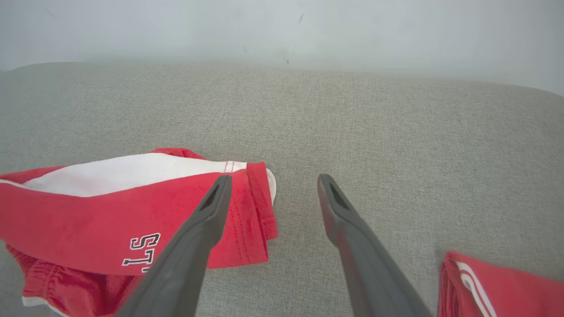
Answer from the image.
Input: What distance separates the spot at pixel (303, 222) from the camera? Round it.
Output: 19 cm
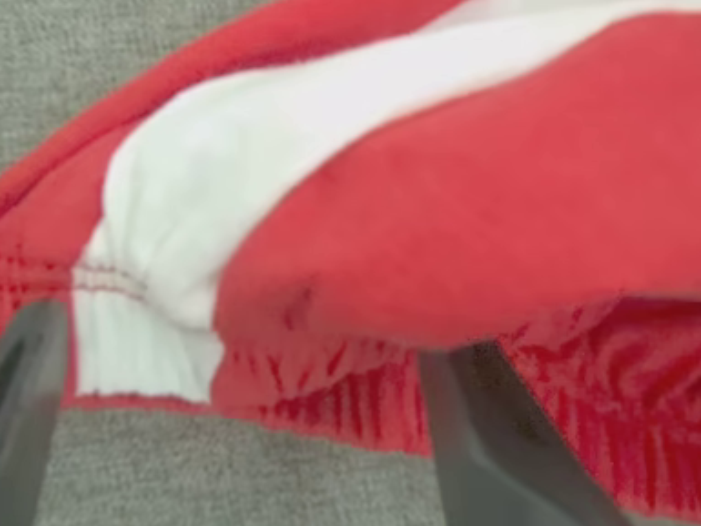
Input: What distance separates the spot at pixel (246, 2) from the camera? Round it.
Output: 13 cm
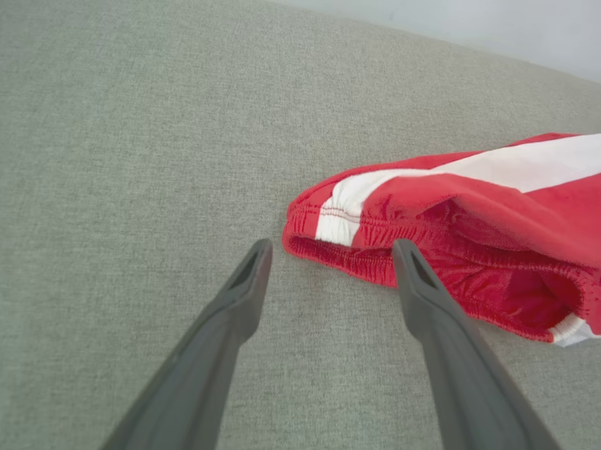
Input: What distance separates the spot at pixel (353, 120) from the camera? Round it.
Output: 22 cm
